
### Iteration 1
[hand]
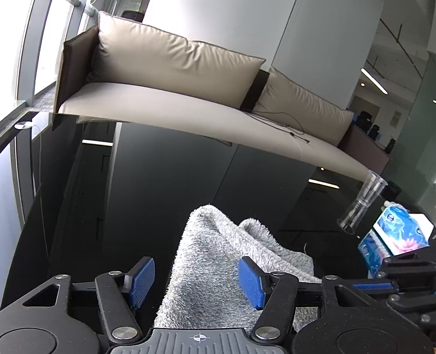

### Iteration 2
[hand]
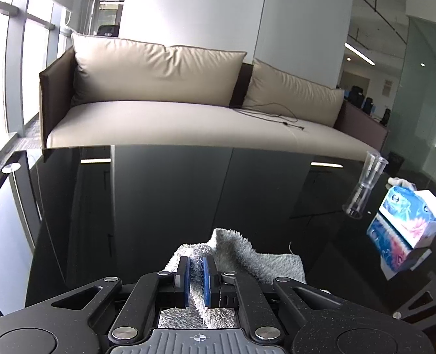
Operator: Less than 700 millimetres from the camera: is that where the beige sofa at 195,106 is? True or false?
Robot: false
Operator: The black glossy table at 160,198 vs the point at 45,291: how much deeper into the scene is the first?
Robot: 180 millimetres
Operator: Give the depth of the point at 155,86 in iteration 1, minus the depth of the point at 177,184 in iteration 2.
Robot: 809 millimetres
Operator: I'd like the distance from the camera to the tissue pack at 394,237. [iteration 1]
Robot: 428 millimetres
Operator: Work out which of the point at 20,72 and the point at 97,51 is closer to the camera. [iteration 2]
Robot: the point at 97,51
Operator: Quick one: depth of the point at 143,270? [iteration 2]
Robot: 226 millimetres
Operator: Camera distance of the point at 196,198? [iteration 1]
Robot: 330 millimetres
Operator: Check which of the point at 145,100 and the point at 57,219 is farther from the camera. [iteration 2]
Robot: the point at 145,100
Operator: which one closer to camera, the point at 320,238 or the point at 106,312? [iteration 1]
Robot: the point at 106,312
